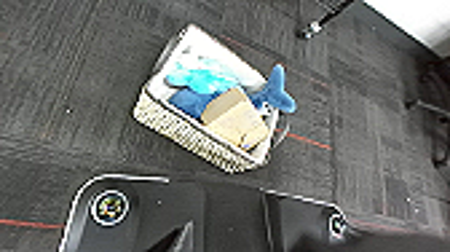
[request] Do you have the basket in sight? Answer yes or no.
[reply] Yes
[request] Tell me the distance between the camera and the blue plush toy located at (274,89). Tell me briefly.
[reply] 0.739 m or so.
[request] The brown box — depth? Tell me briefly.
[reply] 0.657 m, roughly.
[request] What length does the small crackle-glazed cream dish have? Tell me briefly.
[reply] This photo doesn't show any small crackle-glazed cream dish.
